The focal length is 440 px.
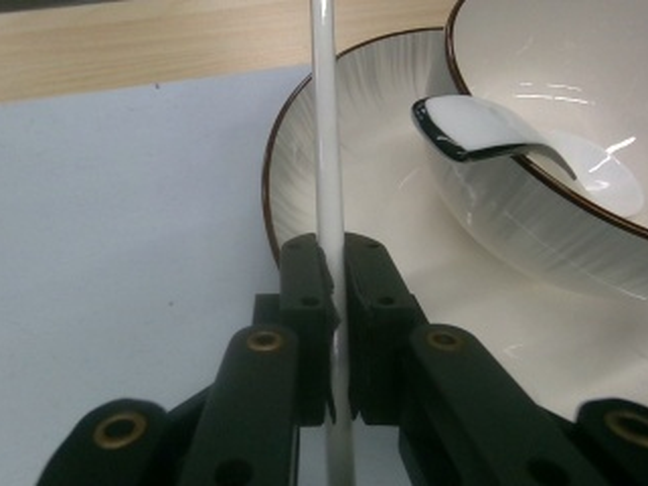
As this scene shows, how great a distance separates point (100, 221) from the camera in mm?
164

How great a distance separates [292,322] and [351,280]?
1.7 centimetres

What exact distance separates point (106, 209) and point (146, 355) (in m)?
0.062

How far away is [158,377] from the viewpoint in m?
0.139

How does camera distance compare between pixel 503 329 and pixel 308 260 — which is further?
pixel 503 329

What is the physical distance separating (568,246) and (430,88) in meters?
0.062

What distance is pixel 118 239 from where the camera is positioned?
16.2 cm

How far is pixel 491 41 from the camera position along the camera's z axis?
15.7cm

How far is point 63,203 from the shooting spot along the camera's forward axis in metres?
0.165

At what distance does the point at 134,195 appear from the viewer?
0.172m

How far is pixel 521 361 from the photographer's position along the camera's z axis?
6.21 inches

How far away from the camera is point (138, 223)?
0.545ft

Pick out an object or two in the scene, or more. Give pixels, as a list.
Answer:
- white saucer (345, 152)

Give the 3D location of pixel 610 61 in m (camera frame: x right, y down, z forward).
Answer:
(0.104, -0.066, 0.169)

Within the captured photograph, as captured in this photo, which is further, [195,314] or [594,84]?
[594,84]

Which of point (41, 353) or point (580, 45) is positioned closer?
point (41, 353)

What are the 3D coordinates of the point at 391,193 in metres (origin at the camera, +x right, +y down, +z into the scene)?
(0.028, -0.021, 0.185)

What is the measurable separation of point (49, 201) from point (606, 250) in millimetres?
185
